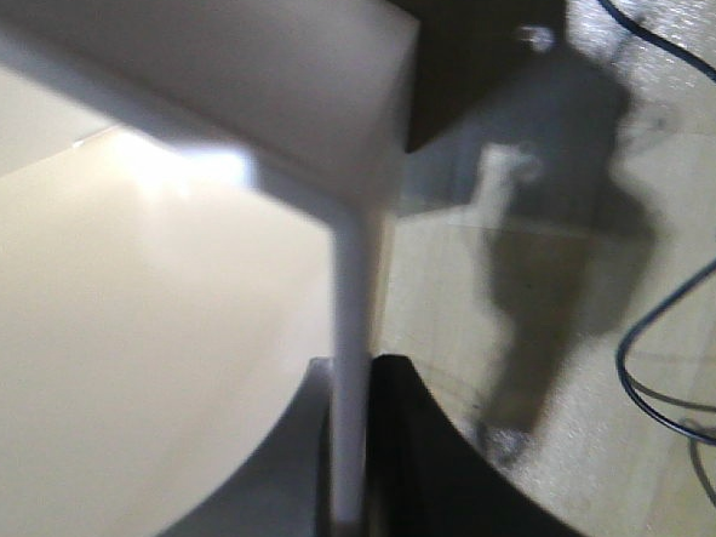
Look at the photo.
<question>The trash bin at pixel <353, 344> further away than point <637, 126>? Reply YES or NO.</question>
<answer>NO</answer>
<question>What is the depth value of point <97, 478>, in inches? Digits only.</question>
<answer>9.1</answer>
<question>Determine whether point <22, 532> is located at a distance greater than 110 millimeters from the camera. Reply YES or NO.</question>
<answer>YES</answer>
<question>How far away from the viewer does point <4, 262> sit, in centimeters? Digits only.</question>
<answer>34.0</answer>
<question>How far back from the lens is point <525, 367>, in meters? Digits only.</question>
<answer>0.684</answer>
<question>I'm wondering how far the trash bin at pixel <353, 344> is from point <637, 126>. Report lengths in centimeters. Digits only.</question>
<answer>57.1</answer>
